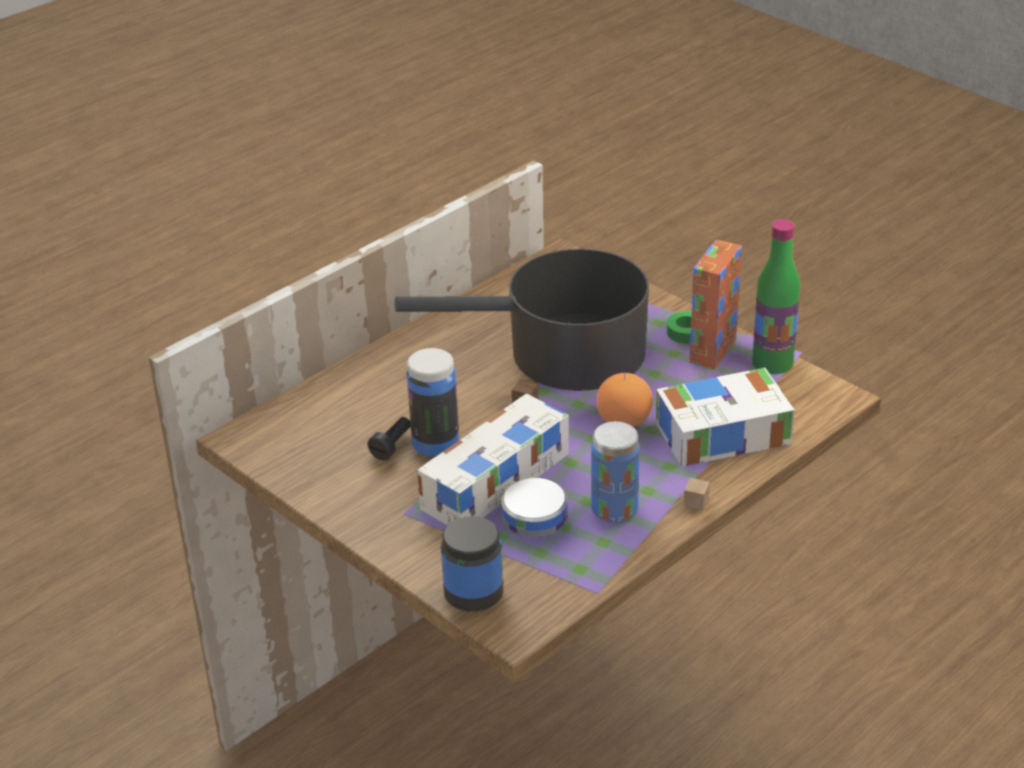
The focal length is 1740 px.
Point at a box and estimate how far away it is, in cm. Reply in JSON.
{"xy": [724, 417], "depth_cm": 232.0}
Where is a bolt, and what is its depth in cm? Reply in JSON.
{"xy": [387, 439], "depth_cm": 234.3}
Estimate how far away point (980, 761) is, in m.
2.767
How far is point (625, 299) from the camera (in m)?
2.576
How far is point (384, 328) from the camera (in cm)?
267.3
